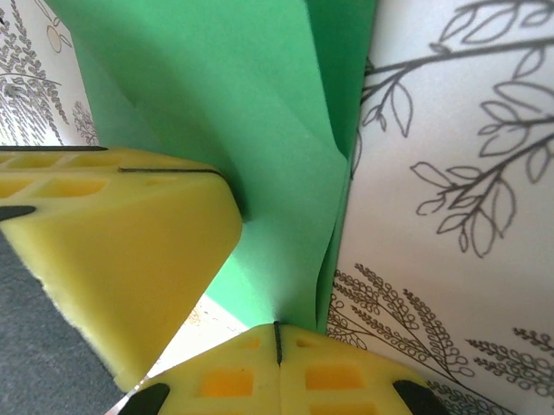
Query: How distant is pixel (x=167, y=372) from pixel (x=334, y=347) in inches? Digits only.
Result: 1.3
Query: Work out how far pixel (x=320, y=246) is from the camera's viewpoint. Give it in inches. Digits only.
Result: 2.7
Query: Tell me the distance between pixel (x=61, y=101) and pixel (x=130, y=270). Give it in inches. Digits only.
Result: 4.0
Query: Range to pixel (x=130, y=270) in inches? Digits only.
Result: 2.3
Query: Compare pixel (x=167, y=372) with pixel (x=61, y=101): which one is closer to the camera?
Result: pixel (x=167, y=372)
